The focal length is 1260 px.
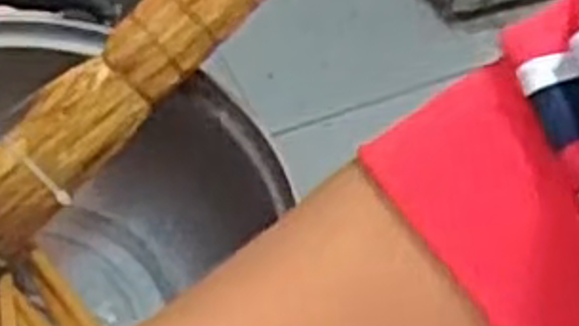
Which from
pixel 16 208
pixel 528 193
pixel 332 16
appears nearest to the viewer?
pixel 528 193

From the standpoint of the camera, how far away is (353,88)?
5.166 feet

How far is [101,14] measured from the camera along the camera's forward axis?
2.021ft

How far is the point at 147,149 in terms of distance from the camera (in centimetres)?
59.3

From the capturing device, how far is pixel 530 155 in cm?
28.1

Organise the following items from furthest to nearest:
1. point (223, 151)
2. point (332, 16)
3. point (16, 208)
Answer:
point (332, 16)
point (223, 151)
point (16, 208)

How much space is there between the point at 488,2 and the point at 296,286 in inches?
55.87

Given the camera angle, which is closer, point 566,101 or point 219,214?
point 566,101

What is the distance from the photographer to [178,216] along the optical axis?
0.605 meters

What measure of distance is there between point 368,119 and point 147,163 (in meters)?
0.997

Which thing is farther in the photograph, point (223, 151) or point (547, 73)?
point (223, 151)

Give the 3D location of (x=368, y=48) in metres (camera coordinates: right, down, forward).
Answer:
(0.098, -0.144, 1.611)

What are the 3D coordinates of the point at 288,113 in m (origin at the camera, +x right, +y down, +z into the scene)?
(-0.002, -0.060, 1.542)

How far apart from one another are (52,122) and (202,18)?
79mm

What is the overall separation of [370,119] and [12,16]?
1.007 m

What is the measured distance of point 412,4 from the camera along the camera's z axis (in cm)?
168.0

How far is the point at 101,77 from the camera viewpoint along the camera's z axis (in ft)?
1.802

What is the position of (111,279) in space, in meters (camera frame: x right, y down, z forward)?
(-0.084, 0.055, 0.590)

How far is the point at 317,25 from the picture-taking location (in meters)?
1.607

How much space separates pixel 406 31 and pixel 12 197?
45.49 inches

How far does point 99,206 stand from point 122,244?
0.082 ft

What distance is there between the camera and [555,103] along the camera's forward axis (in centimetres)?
28.9
